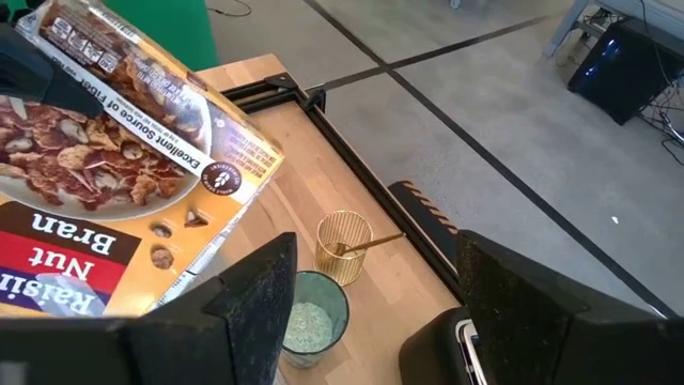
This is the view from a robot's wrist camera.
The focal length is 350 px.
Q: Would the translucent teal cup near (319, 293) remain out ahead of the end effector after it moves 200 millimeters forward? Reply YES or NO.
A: YES
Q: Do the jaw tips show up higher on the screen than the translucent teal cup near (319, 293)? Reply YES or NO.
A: YES
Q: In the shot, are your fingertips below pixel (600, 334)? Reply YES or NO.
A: NO
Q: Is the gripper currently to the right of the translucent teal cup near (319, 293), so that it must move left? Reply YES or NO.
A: YES
